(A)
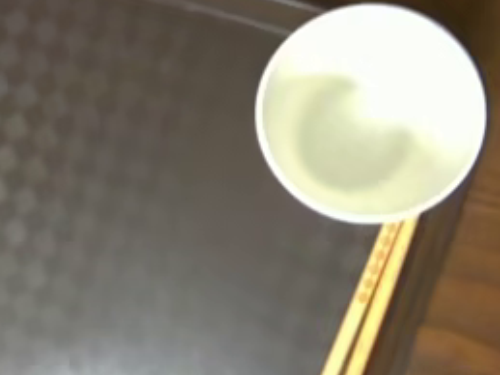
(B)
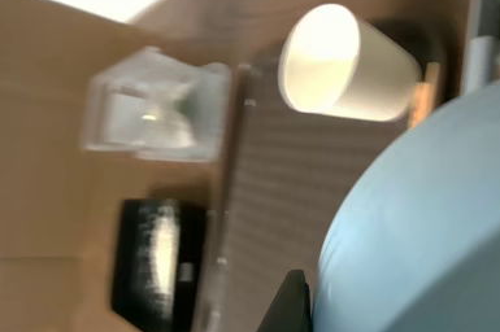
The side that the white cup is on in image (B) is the right.
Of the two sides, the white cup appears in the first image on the right.
